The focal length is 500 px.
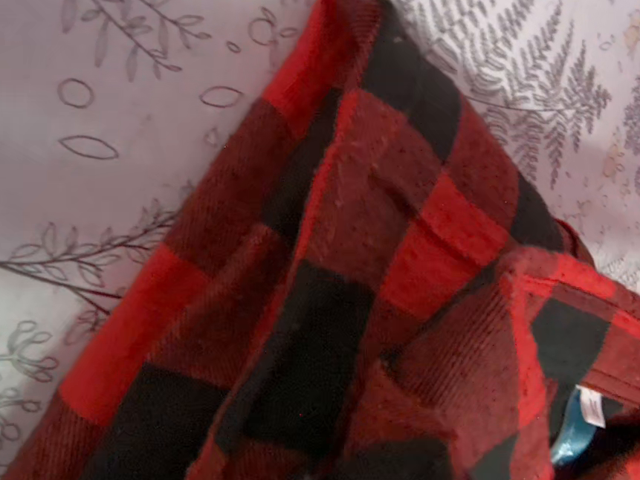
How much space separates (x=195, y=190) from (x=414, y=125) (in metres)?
0.06

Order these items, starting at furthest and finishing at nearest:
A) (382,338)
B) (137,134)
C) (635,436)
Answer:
(635,436) > (382,338) > (137,134)

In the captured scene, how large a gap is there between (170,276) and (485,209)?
3.56 inches

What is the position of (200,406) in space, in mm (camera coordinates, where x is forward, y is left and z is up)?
(137, 29, -40)

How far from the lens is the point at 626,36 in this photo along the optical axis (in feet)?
0.69

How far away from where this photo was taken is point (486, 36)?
0.546 feet

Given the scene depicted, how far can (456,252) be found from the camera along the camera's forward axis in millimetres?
147

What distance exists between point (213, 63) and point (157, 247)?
46 millimetres

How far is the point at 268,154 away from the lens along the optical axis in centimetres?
13.6

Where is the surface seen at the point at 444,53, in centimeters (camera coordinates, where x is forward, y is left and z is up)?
(15.9, -4.2, 5.9)

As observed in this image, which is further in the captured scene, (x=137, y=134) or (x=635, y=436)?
(x=635, y=436)

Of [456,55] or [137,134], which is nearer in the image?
[137,134]

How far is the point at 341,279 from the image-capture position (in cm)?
13.7

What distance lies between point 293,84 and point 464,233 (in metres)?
0.06

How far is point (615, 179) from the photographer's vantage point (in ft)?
0.80

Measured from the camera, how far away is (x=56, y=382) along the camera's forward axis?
0.13m

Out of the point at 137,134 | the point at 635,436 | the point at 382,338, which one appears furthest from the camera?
the point at 635,436

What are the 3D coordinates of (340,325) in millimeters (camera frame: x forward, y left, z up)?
(139, -7, -22)

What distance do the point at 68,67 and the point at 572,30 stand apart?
7.15 inches

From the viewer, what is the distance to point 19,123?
11.0 cm

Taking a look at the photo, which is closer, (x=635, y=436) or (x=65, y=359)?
(x=65, y=359)

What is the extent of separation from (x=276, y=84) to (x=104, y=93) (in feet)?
0.13

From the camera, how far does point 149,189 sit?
128 mm
